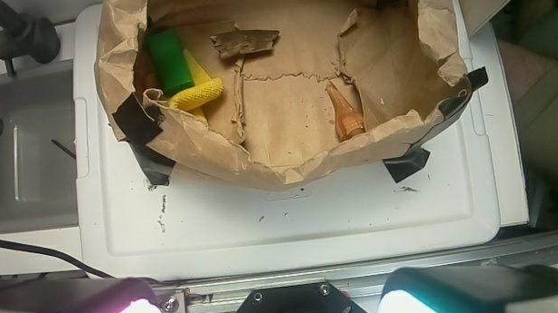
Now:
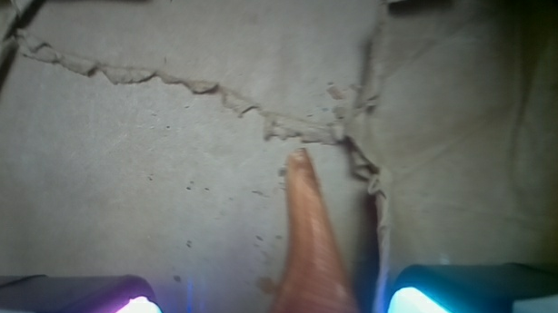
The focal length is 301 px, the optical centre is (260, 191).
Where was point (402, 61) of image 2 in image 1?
[348, 48]
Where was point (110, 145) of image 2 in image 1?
[277, 97]
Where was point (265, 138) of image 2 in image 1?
[318, 82]
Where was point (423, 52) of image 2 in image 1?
[354, 43]
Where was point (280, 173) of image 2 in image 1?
[325, 90]
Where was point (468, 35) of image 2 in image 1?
[367, 32]
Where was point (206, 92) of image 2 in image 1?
[297, 75]
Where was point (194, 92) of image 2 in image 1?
[294, 76]
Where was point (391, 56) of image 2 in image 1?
[345, 48]
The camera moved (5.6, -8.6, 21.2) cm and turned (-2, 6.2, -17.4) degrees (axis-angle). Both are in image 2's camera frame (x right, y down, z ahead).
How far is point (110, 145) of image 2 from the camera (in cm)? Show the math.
In image 1: (277, 97)
Lens distortion: small
Corrected for the turn = (277, 97) rotated by (2, -6.2, 17.4) degrees = (274, 91)
Disparity in x = 274 - 110 = 164 px
Pixels from centre = 274 - 260 = 14 px
Depth = (focal length * move right - pixels from centre * move ahead) / disparity = (301 * 5.6 - 14 * 21.2) / 164 = (1685.6 - 296.8) / 164 = 1388.8 / 164 = 8.5 cm
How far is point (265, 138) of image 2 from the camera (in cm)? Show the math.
In image 1: (318, 82)
Lens distortion: small
Corrected for the turn = (318, 82) rotated by (2, -6.2, 17.4) degrees = (317, 90)
Disparity in x = 317 - 265 = 52 px
Pixels from centre = 317 - 260 = 57 px
Depth = (focal length * move right - pixels from centre * move ahead) / disparity = (301 * 5.6 - 57 * 21.2) / 52 = (1685.6 - 1208.4) / 52 = 477.2 / 52 = 9.2 cm
